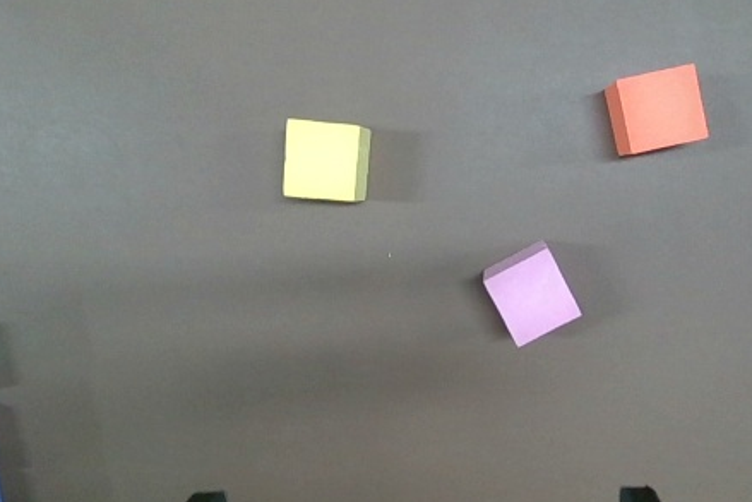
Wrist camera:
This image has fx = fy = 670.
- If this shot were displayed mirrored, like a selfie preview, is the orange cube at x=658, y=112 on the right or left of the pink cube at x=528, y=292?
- left
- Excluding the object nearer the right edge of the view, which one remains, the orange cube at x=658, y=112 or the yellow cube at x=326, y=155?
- the yellow cube
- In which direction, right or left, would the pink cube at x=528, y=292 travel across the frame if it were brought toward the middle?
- left
